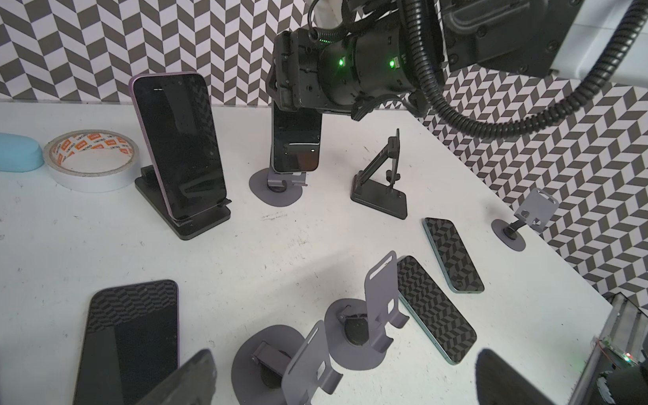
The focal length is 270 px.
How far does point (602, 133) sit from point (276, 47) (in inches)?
27.67

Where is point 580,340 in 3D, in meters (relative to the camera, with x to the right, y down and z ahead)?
(0.445, 0.224, 0.423)

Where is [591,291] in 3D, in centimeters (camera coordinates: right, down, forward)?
(57.5, 17.6, 52.6)

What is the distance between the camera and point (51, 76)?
0.442 metres

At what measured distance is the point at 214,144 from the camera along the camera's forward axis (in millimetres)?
331

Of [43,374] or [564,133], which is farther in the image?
[564,133]

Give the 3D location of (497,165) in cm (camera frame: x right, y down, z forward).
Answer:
(49.3, -9.9, 72.6)

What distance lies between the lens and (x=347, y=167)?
21.87 inches

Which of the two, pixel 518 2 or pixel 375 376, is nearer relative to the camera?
pixel 518 2

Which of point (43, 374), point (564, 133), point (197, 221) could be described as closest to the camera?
point (43, 374)

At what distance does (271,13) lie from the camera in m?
0.527

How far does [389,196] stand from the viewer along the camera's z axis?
51.3 centimetres

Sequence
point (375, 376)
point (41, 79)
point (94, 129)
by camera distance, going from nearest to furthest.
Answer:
point (375, 376) < point (94, 129) < point (41, 79)

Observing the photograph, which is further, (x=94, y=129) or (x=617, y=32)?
(x=94, y=129)

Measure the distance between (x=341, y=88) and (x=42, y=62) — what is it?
0.472 m

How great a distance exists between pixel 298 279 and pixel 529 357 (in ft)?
1.186

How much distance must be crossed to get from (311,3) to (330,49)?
0.059 metres

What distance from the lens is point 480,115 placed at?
74.4cm

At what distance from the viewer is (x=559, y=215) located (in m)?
0.625

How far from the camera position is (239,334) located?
0.287m

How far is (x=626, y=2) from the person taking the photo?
13.3cm

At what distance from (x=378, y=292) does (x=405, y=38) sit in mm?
208

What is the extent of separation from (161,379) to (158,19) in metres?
0.491
